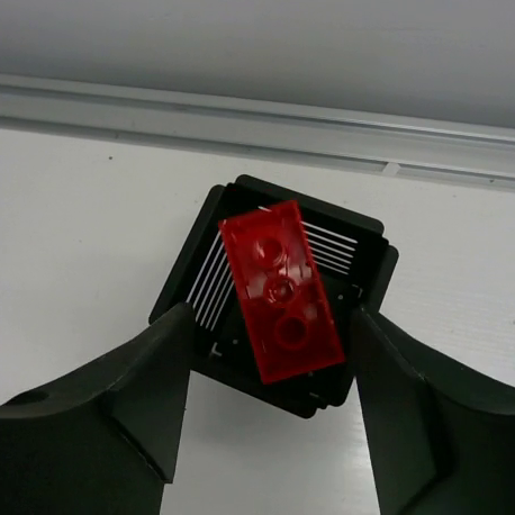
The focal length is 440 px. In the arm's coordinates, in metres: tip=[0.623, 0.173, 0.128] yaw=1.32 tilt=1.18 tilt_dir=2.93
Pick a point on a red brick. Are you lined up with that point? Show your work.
Red brick: at (281, 301)
Going straight down, the gripper lands at: (271, 314)
Offset right in the image ≈ 0.003 m
Offset up in the image ≈ 0.003 m
Image right, in the arm's axes = (cos(yaw), sin(yaw)) = (cos(1.32), sin(1.32)) = (0.248, 0.969)
Image up, in the arm's axes = (-sin(yaw), cos(yaw)) = (-0.969, 0.248)
Move = offset right * image right + offset up * image up = 0.003 * (0.248, 0.969) + 0.003 * (-0.969, 0.248) = (-0.002, 0.004) m
Target = tip + move = (0.623, 0.173) + (-0.002, 0.004) = (0.621, 0.177) m
Length of the move = sqrt((-0.002)^2 + 0.004^2) = 0.004 m
Lined up (within 0.02 m)? 0.004 < 0.02, so yes
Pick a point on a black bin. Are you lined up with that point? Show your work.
Black bin: at (196, 255)
Going straight down, the gripper lands at: (271, 314)
Offset right in the image ≈ -0.037 m
Offset up in the image ≈ 0.033 m
Image right, in the arm's axes = (cos(yaw), sin(yaw)) = (cos(1.32), sin(1.32)) = (0.248, 0.969)
Image up, in the arm's axes = (-sin(yaw), cos(yaw)) = (-0.969, 0.248)
Move = offset right * image right + offset up * image up = -0.037 * (0.248, 0.969) + 0.033 * (-0.969, 0.248) = (-0.041, -0.028) m
Target = tip + move = (0.623, 0.173) + (-0.041, -0.028) = (0.582, 0.145) m
Length of the move = sqrt((-0.041)^2 + (-0.028)^2) = 0.050 m
Lined up (within 0.02 m)? 0.050 >= 0.02, so no
